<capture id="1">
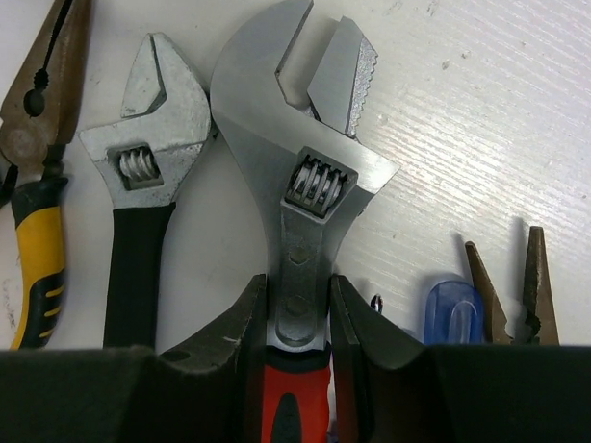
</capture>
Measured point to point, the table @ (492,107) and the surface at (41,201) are 16.4 cm apart.
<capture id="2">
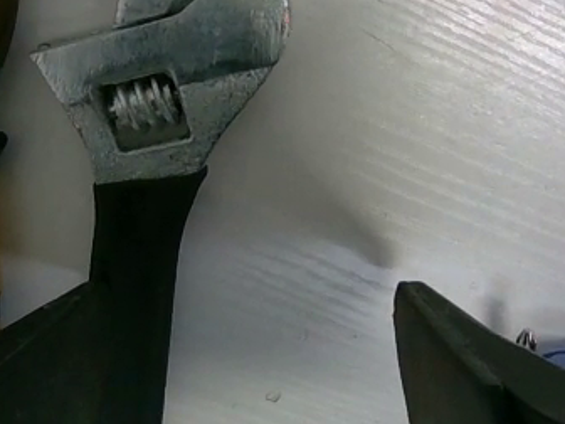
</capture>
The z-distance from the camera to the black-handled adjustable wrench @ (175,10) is 12.2 cm.
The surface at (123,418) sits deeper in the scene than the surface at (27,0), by 3.4 cm.
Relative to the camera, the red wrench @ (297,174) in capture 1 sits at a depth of 12.1 cm.
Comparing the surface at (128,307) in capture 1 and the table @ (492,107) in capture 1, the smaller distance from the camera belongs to the table @ (492,107) in capture 1.
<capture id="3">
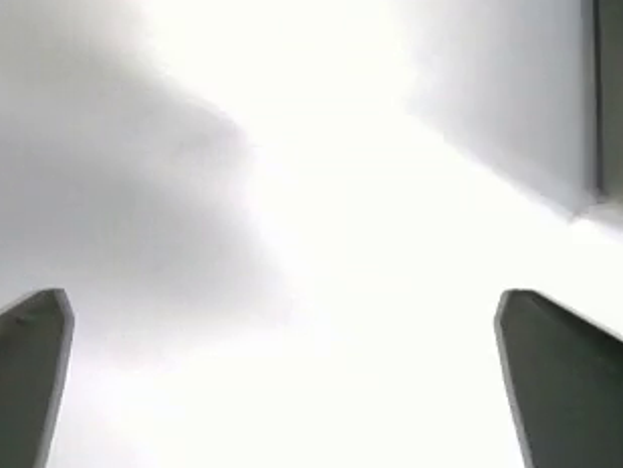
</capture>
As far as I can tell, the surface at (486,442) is 31.7 cm from the camera.
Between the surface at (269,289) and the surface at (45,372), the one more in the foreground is the surface at (45,372).
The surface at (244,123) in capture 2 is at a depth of 14.0 cm.
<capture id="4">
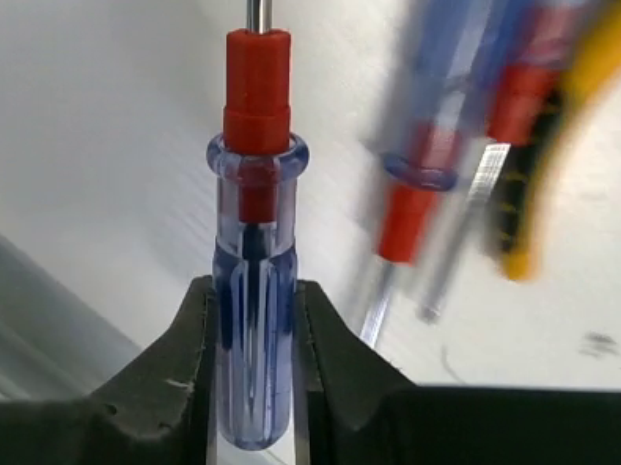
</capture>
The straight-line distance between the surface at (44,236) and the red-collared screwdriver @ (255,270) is 9.6 cm.
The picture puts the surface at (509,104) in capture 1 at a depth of 12.5 cm.
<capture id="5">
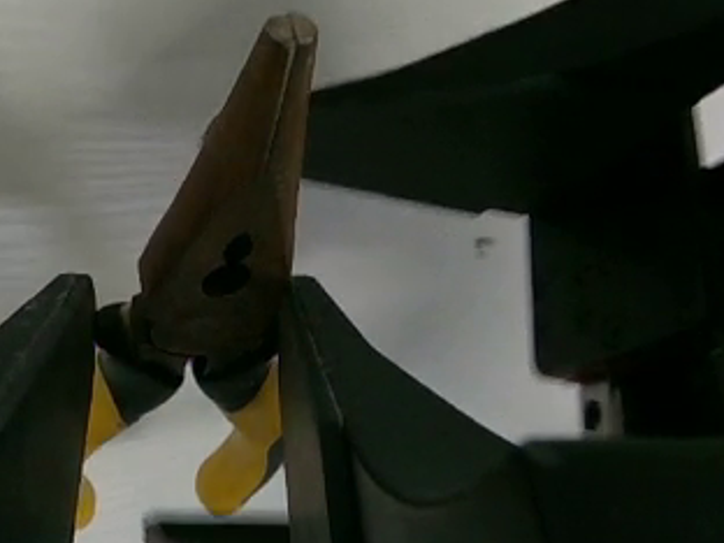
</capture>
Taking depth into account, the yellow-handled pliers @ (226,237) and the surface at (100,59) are 9.2 cm apart.
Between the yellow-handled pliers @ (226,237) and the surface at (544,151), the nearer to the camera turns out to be the yellow-handled pliers @ (226,237).
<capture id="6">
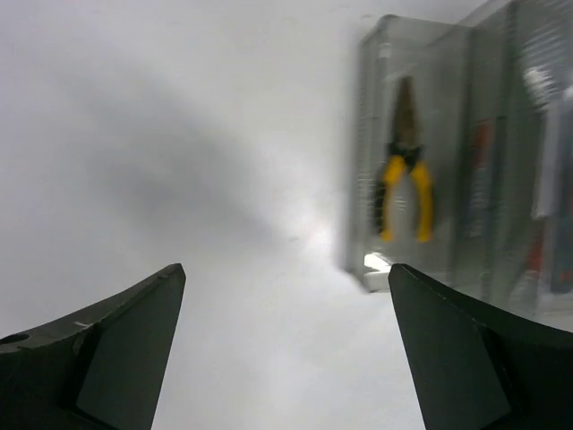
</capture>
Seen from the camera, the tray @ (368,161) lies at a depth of 35.9 cm.
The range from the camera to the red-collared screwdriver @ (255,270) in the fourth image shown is 12.9 cm.
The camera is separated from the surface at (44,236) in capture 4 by 19.1 cm.
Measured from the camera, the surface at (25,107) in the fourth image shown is 17.3 cm away.
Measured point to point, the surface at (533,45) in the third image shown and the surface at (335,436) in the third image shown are 16.2 cm apart.
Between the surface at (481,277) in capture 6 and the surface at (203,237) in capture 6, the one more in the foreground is the surface at (481,277) in capture 6.
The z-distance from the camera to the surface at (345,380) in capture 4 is 8.7 cm.
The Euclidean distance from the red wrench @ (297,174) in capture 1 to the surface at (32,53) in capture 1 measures 9.9 cm.
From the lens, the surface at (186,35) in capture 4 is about 16.5 cm away.
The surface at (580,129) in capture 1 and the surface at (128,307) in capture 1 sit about 17.9 cm from each other.
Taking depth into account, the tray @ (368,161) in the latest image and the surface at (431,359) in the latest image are 27.2 cm apart.
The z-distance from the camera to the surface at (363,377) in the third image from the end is 8.9 cm.
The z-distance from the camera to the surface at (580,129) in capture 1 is 12.5 cm.
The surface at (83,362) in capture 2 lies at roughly 12.8 cm from the camera.
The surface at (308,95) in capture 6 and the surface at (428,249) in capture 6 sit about 20.3 cm from each other.
